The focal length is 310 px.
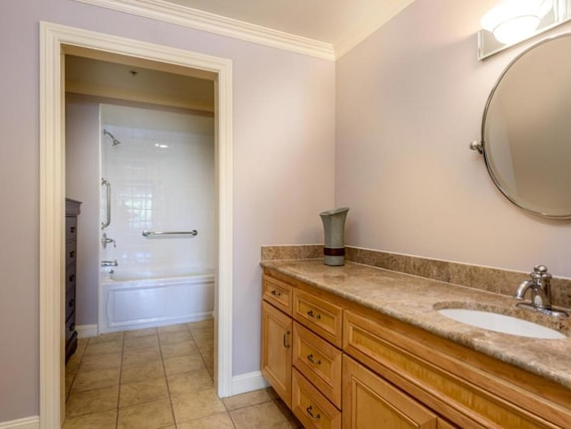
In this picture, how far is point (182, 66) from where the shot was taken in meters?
1.97

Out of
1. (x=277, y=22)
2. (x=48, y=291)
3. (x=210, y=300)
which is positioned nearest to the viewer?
(x=48, y=291)

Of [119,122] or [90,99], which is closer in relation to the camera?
[90,99]

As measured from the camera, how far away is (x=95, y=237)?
2967mm

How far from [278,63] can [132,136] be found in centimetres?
270

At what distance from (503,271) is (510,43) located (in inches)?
36.6

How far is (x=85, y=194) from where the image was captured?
2.93 metres

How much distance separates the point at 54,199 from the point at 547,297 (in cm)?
228

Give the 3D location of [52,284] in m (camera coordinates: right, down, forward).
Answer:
(-1.28, 0.38, 1.66)

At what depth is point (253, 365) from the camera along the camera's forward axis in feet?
7.07

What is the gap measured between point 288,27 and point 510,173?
167 cm

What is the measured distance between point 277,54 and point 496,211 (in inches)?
68.4

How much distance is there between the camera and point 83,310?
116 inches

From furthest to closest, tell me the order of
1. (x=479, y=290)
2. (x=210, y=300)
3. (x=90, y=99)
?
1. (x=210, y=300)
2. (x=90, y=99)
3. (x=479, y=290)

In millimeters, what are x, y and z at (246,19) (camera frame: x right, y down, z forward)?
(-262, -1289, 2042)

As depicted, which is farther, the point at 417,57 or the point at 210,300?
the point at 210,300

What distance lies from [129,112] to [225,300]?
8.21 ft

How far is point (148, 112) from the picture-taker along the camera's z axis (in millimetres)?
3343

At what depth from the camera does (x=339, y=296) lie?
1.32 m

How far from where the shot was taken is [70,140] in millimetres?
2857

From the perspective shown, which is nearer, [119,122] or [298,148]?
[298,148]

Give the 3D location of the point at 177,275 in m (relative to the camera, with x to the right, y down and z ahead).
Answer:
(-1.32, 0.74, 3.72)

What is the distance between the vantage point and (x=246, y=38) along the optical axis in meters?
2.13
